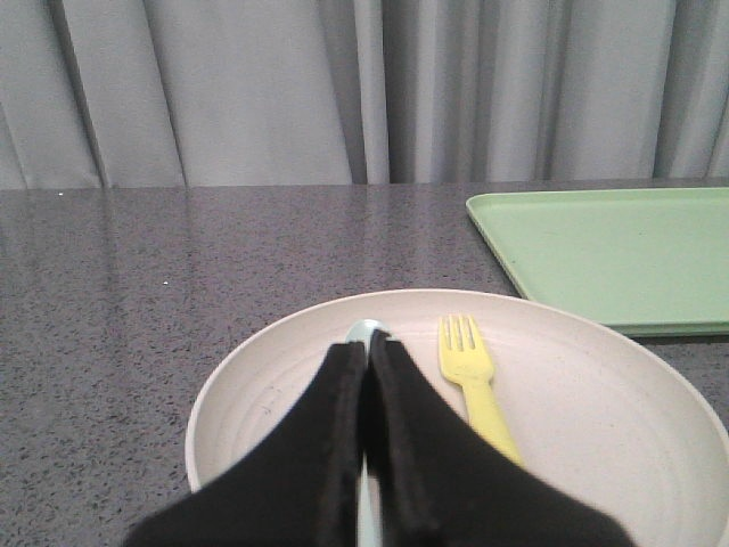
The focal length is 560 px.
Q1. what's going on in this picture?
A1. a dark gripper reaches over a pale round plate holding a yellow fork and a pale utensil, on a dark speckled surface with a green board or tray behind and a grey curtain at the back.

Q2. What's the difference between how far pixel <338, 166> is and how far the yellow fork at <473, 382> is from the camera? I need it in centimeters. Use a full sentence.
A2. From the viewpoint, pixel <338, 166> is farther than the yellow fork at <473, 382> by approximately 38.8 centimetres.

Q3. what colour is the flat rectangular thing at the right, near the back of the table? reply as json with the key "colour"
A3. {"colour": "green"}

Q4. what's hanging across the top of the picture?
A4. a grey curtain

